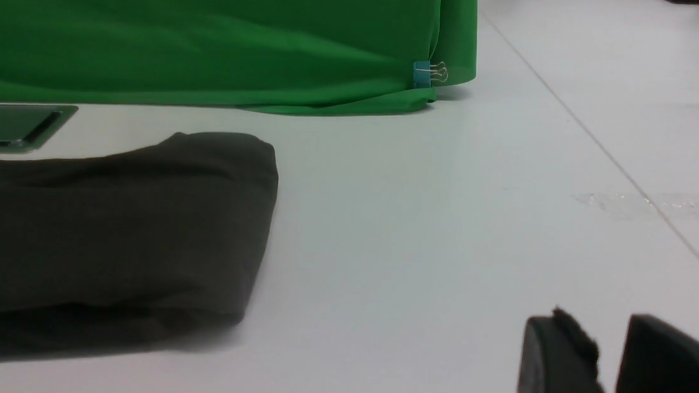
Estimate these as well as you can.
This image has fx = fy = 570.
Operator: I want to know how far the point at (29, 52) is from the camera.
Robot: Approx. 64.9 centimetres
Operator: How long would a straight line from the point at (162, 10) to the point at (150, 330) be?
Robot: Approx. 39.9 centimetres
Operator: Compared with the point at (390, 337), is the point at (162, 10) closer to the camera?
Robot: No
Operator: Relative to the camera, is the point at (37, 40) nearer than the point at (150, 330)?
Robot: No
Operator: Depth of the point at (351, 250) from the viewer?
Robot: Approx. 42.5 centimetres
